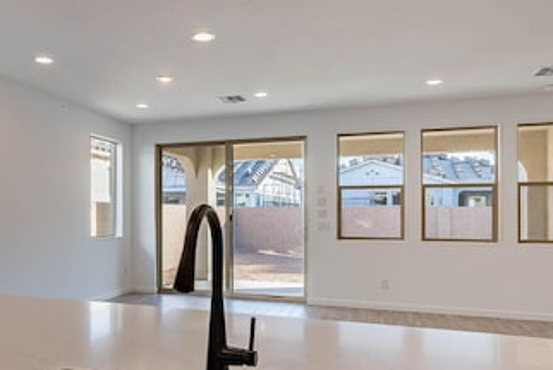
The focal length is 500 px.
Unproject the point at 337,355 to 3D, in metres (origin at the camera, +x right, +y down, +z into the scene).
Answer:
(0.14, 0.40, 1.22)

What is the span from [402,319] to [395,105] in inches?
99.4

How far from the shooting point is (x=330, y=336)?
1.40m

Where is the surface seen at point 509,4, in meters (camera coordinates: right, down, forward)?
(1.40, -1.11, 3.53)

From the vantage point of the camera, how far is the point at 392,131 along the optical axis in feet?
21.6

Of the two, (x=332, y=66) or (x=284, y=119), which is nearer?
(x=332, y=66)

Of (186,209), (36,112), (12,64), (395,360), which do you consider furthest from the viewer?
(186,209)

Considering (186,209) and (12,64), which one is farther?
(186,209)

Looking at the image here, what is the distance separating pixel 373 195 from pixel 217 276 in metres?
5.77

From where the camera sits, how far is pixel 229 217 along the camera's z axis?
691cm

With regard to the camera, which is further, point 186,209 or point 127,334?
point 186,209

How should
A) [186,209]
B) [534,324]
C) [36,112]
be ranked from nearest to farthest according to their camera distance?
[36,112]
[534,324]
[186,209]

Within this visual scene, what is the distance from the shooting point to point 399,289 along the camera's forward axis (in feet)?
21.2

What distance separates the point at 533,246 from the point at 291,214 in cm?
272

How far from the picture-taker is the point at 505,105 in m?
6.33

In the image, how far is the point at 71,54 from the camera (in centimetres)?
395

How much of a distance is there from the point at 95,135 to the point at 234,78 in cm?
230

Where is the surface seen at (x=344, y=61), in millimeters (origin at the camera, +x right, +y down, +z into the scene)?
(541, -1054, 4586)

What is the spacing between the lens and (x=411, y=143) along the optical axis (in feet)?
21.4

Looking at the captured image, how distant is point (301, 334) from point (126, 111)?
17.9 feet

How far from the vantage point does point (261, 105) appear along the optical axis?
6303 mm

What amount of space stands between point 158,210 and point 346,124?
9.22 feet

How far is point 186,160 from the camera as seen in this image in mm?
7181
